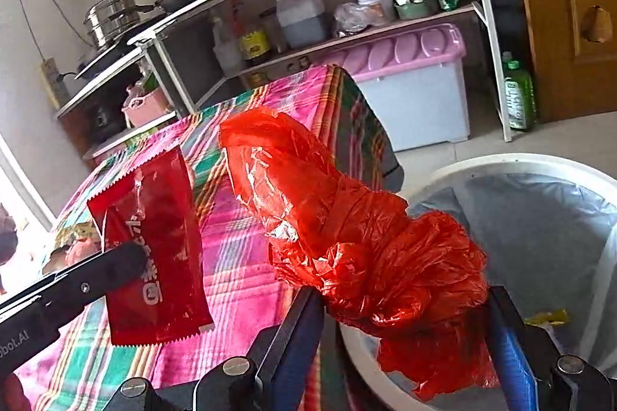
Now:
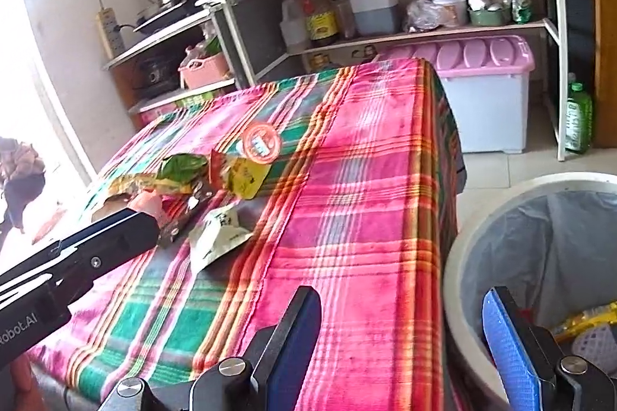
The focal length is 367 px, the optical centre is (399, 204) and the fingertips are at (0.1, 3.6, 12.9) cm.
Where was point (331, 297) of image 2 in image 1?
[222, 322]
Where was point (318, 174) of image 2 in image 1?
[222, 201]
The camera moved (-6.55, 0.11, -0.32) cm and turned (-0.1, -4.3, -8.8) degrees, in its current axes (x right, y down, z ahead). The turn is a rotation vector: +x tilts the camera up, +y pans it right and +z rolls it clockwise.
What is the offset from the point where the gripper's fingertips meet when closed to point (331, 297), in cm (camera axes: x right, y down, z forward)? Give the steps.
In image 1: (222, 322)
Lens distortion: too large to triangulate
Depth ≈ 21.7 cm
Right of the camera ≈ -4.2 cm
Down from the camera ≈ 5.7 cm
From the fingertips = (right, down, depth) - fingertips = (-4.2, 5.7, 21.7) - (0.1, 3.6, 12.9) = (-4.3, 2.1, 8.8) cm
Between the fingers? no
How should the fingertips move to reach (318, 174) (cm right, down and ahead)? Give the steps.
In image 1: (222, 201)
Lens distortion: too large to triangulate
Depth ≈ 32.9 cm
Right of the camera ≈ -7.4 cm
Down from the camera ≈ -2.8 cm
From the fingertips = (right, down, depth) - fingertips = (-7.4, -2.8, 32.9) - (0.1, 3.6, 12.9) = (-7.5, -6.4, 20.0) cm
Between the fingers? no
